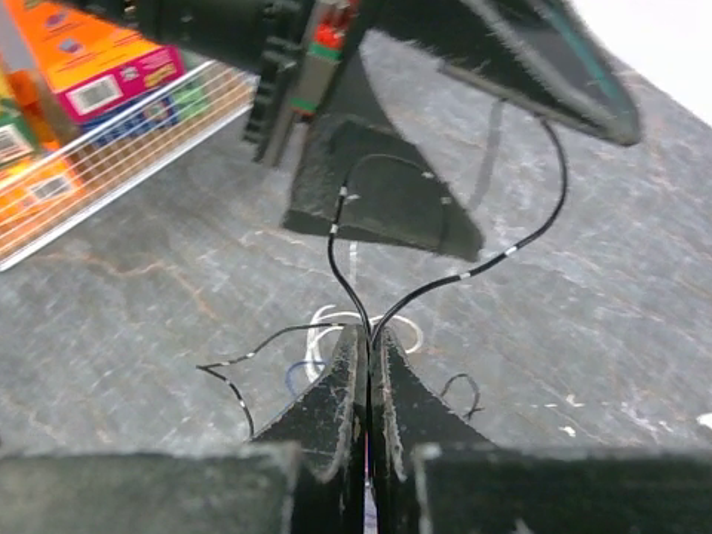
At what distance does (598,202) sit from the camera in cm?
54.3

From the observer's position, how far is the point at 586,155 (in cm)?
57.2

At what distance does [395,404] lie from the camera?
0.094 metres

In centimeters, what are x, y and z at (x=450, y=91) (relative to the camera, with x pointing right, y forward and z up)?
(10.1, 61.6, 18.8)

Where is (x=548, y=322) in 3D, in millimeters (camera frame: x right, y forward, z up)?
(163, 485, -47)

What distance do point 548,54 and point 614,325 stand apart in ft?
1.283

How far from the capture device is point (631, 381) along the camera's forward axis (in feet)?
1.504

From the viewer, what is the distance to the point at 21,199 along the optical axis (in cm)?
50.0

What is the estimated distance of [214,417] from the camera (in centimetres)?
45.2

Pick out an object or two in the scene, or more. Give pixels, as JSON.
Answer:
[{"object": "thin black cable", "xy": [512, 249]}]

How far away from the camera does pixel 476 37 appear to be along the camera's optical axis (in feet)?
0.437

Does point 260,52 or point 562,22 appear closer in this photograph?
point 562,22

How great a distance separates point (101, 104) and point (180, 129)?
0.277 feet

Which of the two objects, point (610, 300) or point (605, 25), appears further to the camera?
point (605, 25)

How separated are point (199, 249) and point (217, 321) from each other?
0.074 meters

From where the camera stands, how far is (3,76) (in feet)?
1.621

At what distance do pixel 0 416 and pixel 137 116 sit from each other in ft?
0.885

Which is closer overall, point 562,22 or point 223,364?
point 562,22
